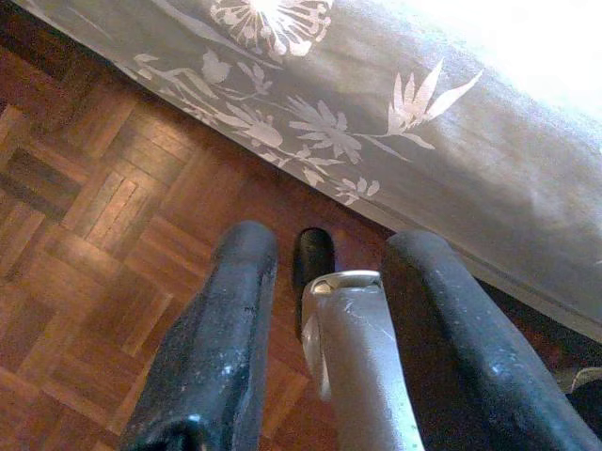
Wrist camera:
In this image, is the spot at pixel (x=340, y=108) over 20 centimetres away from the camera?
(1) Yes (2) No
1
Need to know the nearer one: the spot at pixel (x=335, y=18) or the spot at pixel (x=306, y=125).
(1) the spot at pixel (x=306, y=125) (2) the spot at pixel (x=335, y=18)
2
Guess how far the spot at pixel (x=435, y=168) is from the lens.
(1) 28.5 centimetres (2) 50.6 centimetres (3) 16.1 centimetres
1
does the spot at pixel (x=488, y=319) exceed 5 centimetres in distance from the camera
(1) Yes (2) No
1
